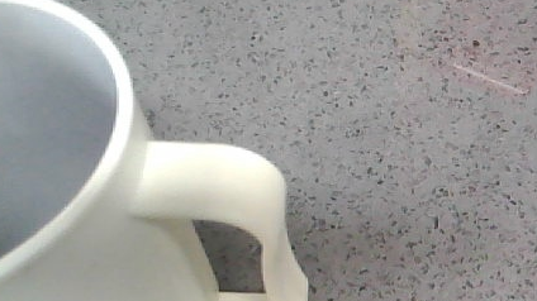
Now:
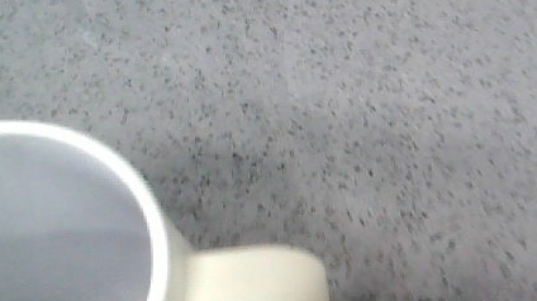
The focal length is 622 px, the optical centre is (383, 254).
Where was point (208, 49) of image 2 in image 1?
out of view
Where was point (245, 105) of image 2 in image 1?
out of view
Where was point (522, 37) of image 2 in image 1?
out of view
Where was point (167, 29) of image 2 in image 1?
out of view
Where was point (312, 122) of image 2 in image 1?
out of view
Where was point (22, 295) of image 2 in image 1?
out of view
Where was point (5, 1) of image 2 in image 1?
out of view
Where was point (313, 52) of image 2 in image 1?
out of view
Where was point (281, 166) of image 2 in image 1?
out of view
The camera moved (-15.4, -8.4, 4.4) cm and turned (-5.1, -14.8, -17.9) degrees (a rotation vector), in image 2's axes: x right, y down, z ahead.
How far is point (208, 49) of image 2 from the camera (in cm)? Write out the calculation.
Match in image 1: out of view, so can't triangulate
Depth by eye ~ 27.0 cm
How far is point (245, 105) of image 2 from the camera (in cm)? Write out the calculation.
Match in image 1: out of view, so can't triangulate
Depth by eye ~ 25.5 cm
